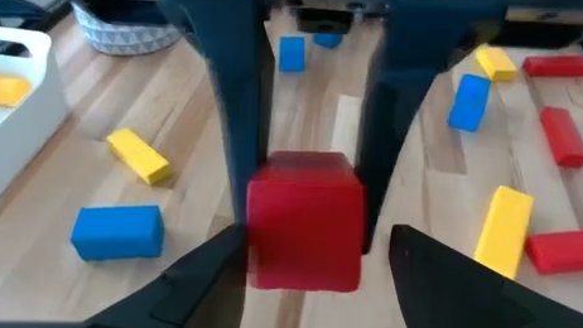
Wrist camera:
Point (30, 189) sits 367 mm from the camera.
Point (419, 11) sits 105 mm from the camera.
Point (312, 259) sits 110 mm from the camera.
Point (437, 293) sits 82 mm from the camera.
